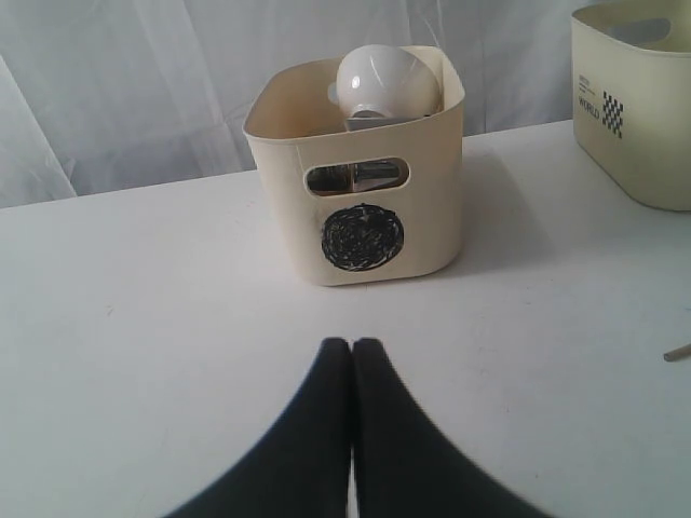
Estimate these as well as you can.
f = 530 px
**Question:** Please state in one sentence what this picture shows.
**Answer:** The picture shows a dark gripper in front of two cream-coloured bins on a pale surface, with translucent sheeting behind them.

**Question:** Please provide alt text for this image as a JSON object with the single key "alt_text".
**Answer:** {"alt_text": "Gripper's view of two cream bins on a pale surface, one of them holding a rounded white object"}

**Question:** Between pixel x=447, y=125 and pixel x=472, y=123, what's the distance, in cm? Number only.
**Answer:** 41

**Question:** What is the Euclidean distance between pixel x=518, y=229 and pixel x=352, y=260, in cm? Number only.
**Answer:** 17

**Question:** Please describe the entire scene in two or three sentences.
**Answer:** A cream-coloured bin with a dark circle on its front stands on a pale surface, holding a rounded white object and some other items. A second bin, marked with a small checkered pattern, is partly visible at the right, and a small brownish object lies at the right edge. The dark jaws of a gripper extend from the bottom of the view, and translucent sheeting hangs in the background.

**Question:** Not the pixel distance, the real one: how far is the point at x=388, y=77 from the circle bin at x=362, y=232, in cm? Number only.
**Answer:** 17

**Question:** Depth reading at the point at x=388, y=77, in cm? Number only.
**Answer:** 51

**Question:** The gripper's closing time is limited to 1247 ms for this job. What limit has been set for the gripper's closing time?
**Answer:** 1247 ms

